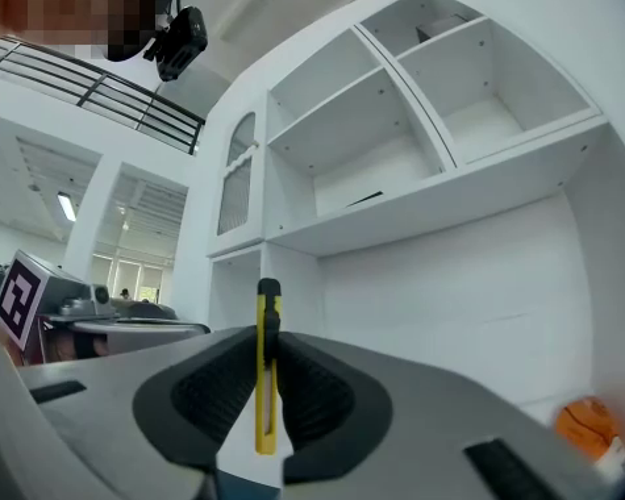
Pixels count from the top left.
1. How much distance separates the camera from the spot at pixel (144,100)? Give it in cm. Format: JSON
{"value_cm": 148.8}
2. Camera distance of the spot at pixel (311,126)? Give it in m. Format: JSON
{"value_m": 0.486}
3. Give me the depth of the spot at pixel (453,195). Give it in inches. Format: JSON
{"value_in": 11.4}
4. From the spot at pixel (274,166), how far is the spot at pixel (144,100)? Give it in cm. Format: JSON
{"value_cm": 268.2}
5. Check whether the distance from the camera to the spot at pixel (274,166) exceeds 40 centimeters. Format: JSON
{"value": true}
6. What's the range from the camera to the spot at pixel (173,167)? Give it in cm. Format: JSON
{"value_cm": 164.5}
